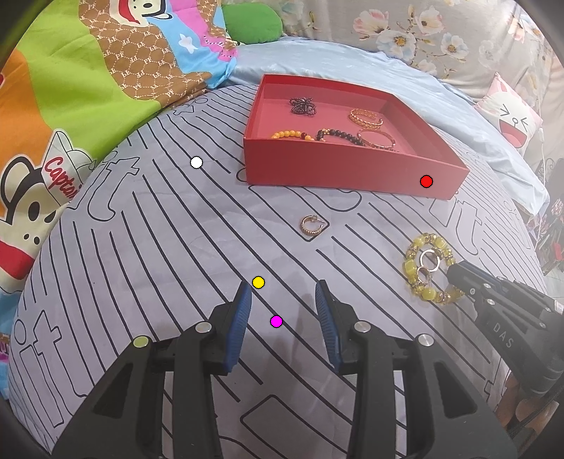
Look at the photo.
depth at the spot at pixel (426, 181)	18.2 cm
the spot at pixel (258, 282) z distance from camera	14.3 cm
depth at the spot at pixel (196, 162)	21.2 cm
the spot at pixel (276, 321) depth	12.8 cm
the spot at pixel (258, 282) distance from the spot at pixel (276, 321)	2.9 cm
